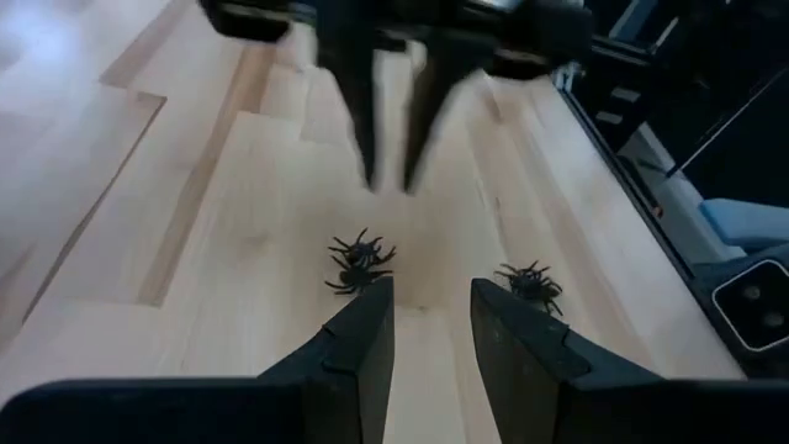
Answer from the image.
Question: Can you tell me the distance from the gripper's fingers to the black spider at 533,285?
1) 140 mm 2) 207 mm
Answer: 1) 140 mm

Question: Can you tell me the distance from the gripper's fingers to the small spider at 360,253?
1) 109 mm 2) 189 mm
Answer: 1) 109 mm

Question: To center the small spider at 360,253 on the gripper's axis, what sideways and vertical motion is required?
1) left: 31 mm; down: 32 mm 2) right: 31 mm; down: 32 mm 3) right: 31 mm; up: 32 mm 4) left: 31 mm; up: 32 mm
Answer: 1) left: 31 mm; down: 32 mm

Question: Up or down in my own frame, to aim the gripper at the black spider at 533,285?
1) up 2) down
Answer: 2) down

